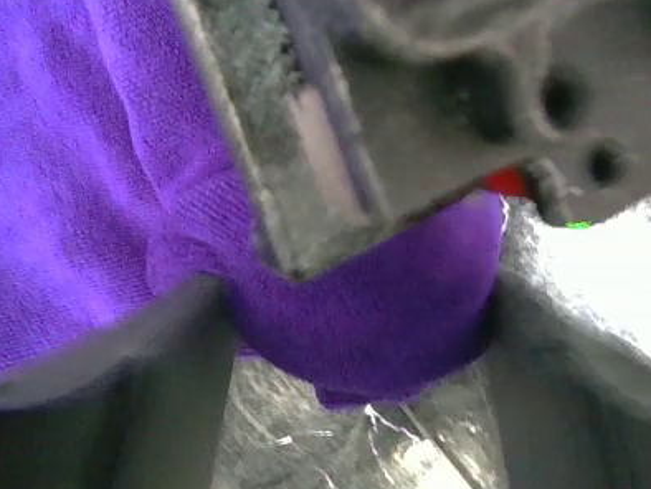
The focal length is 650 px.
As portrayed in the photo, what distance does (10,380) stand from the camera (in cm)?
8.3

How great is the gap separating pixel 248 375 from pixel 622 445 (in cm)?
12.8

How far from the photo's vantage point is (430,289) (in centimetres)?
11.1

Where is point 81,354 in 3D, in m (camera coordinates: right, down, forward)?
(-0.034, 0.015, 0.093)

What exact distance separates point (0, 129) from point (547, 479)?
154mm

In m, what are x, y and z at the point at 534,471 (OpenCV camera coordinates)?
(0.032, 0.034, 0.098)

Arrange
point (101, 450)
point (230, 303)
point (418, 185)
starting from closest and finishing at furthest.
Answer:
point (418, 185), point (101, 450), point (230, 303)

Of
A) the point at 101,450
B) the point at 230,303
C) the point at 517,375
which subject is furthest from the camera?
the point at 230,303

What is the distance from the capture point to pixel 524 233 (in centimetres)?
16.1

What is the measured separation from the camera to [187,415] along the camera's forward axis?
10.5 cm

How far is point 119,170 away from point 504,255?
100 millimetres

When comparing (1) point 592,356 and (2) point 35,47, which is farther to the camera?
(2) point 35,47

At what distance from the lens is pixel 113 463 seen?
7.7 cm

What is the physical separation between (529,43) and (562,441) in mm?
66

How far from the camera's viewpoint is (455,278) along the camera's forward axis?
0.364ft

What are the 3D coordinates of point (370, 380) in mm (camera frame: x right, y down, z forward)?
(8, 24, 118)

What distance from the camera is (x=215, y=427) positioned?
12.5cm

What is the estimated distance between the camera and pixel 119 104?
163 mm

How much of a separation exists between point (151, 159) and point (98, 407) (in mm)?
68

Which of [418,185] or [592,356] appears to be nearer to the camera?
[418,185]

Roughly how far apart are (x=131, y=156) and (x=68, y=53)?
0.031 m

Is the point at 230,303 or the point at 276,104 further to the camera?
the point at 230,303

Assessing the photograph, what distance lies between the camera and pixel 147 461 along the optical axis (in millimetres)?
89
